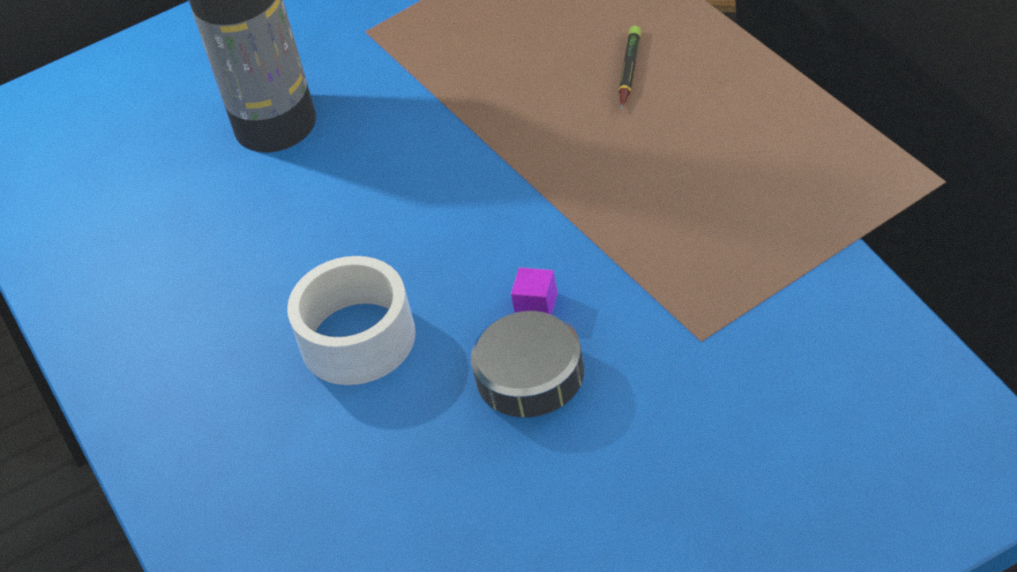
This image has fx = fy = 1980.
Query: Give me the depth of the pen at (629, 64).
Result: 1.75 meters
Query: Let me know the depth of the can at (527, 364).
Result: 1.51 meters
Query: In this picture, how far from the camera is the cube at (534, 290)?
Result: 1.56 meters
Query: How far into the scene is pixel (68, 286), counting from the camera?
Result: 1.68 meters
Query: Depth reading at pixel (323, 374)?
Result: 1.56 meters
